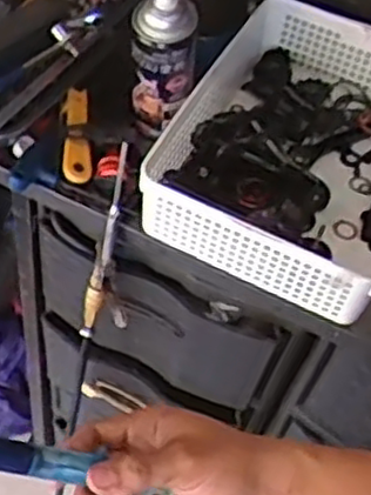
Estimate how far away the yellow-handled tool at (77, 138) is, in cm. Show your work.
Edges: (77, 89), (77, 185)
True size across the view ≈ 10.2 cm
Size in pixels = 185 − 89 = 96 px
Focal length ≈ 810 px
Distance = focal length × true size ÷ size in pixels = 810 × 10.2 ÷ 96 = 86.1 cm
